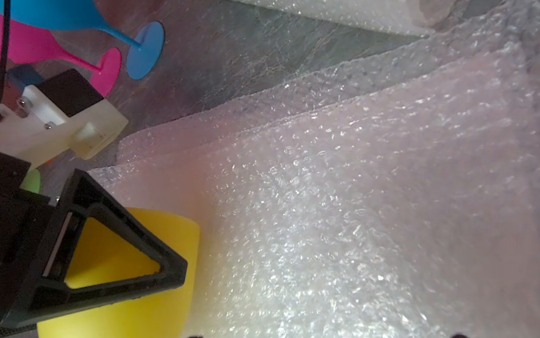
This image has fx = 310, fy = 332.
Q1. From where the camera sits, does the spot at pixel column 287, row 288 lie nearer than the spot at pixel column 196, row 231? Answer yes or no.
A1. yes

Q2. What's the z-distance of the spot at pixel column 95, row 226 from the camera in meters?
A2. Roughly 0.193 metres from the viewpoint.

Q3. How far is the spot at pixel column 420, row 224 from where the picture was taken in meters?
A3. Around 0.150 metres.

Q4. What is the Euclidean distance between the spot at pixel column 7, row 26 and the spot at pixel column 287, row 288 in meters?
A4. Close to 0.263 metres.

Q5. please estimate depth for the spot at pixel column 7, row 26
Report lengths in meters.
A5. Close to 0.259 metres.

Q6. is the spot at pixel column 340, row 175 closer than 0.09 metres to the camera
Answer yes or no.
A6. no

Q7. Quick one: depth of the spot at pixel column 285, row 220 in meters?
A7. Estimated at 0.203 metres.

